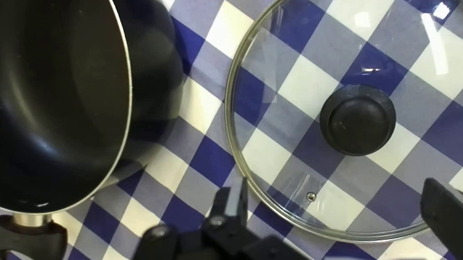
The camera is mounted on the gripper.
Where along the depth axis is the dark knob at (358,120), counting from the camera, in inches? 10 inches.
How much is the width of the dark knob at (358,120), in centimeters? 6 centimeters.
